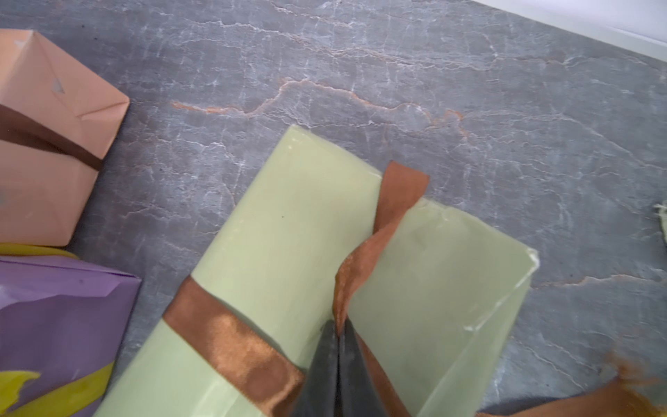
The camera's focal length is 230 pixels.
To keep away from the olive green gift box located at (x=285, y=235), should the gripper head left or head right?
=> Right
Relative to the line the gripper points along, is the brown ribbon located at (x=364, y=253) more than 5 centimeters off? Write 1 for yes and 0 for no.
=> 0
